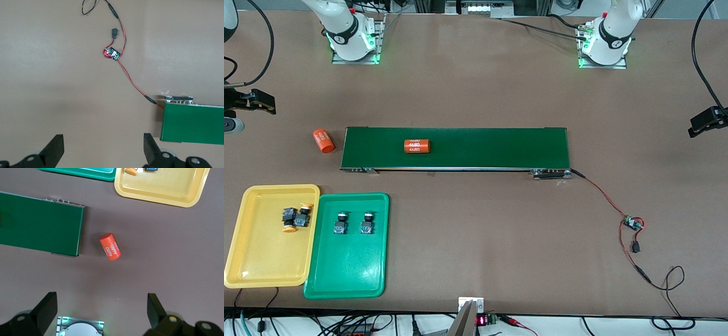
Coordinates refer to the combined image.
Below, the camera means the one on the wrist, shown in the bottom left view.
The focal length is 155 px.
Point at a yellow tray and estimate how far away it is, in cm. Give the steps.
Pixel: (160, 196)
Endpoints: (115, 175), (207, 175)
Size in pixels = 207 - 115 = 92 px
Real size: about 26.7 cm
Distance from the camera = focal length * real size / size in pixels = 155 * 26.7 / 92 = 45.0 cm
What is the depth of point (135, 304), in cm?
63.5
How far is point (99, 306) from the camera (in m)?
0.633
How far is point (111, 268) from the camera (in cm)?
57.3
